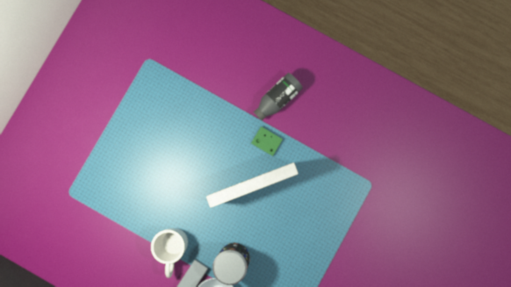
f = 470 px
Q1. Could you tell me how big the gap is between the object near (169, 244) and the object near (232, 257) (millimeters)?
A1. 75 mm

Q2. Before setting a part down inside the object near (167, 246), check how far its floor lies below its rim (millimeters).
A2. 66 mm

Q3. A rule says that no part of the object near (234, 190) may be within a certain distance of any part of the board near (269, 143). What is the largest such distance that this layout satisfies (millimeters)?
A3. 32 mm

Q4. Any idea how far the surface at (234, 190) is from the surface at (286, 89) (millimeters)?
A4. 267 mm

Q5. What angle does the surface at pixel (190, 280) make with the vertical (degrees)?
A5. 90 deg

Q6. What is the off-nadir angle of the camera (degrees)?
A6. 4 deg

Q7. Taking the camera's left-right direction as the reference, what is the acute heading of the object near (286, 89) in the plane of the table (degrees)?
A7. 43 deg

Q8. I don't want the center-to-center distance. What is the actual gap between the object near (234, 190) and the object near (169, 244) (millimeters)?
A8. 101 mm

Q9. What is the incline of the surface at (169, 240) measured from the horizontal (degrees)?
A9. 1 deg

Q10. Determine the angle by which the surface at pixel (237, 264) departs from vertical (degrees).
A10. 90 deg

